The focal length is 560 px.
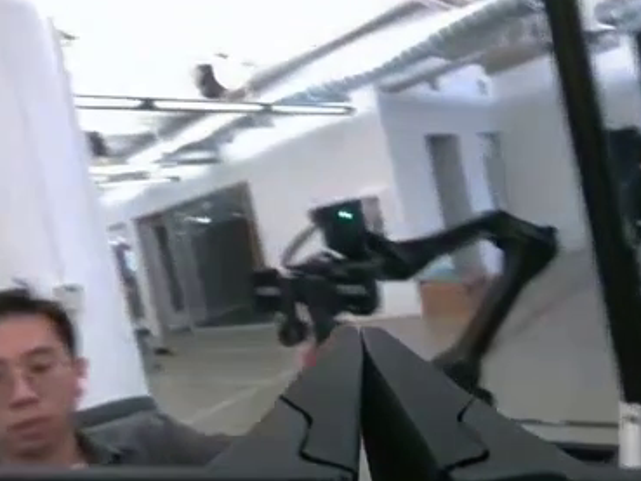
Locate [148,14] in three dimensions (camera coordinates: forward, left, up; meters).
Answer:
(3.953, 1.207, 1.583)

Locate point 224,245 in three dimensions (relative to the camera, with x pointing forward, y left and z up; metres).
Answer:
(5.781, 0.982, -0.055)

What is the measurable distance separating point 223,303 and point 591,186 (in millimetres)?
5310

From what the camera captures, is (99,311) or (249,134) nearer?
(99,311)

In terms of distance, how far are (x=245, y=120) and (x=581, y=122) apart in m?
5.442

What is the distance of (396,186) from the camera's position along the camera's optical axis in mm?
5654

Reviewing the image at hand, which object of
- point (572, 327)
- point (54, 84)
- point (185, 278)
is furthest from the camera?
point (185, 278)

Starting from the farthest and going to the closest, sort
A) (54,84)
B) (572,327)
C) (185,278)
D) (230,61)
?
1. (185,278)
2. (230,61)
3. (572,327)
4. (54,84)

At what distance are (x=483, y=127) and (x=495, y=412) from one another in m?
6.182

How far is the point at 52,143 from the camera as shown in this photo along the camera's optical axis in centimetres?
259.8

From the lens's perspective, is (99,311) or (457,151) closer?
(99,311)

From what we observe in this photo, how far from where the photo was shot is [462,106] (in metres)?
5.897

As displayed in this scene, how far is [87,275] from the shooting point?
103.31 inches

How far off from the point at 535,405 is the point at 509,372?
613mm

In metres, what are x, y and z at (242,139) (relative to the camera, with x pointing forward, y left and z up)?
(5.872, 0.814, 1.044)

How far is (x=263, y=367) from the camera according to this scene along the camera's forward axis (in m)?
4.748

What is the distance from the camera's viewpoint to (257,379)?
4451mm

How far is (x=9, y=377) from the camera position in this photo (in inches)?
31.52

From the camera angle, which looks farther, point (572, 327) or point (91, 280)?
point (572, 327)

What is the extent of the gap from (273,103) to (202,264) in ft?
5.815

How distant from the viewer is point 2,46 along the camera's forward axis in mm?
2535

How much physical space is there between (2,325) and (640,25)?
561.1 cm

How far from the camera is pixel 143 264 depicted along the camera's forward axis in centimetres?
551.2
